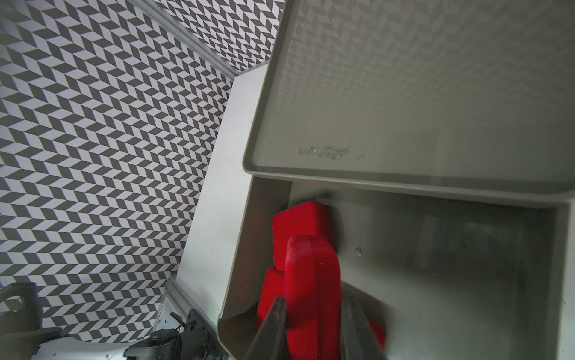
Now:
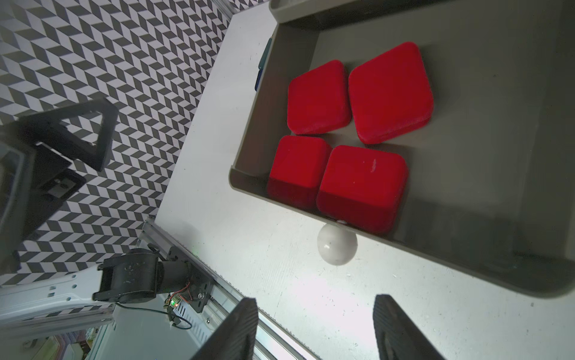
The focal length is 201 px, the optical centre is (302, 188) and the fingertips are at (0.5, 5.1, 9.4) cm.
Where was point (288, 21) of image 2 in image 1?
[260, 177]
